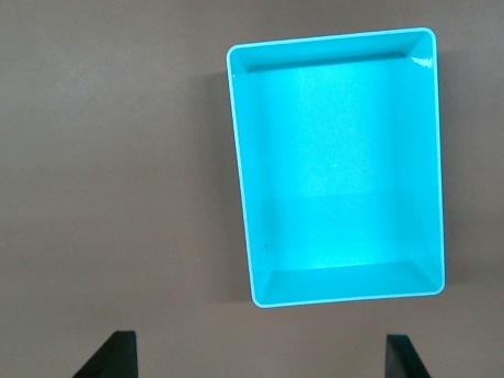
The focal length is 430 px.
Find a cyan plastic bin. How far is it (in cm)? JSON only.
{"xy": [335, 113], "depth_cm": 60.6}
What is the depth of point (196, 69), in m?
0.600
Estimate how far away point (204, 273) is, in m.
0.644
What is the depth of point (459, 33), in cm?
58.7
